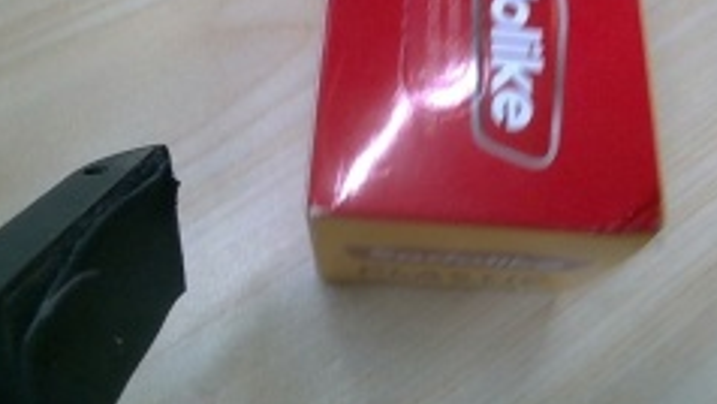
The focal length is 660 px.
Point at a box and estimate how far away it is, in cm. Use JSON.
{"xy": [444, 182], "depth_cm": 10.2}
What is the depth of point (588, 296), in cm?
14.2
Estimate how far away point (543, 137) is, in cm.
10.7
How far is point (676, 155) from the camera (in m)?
0.157
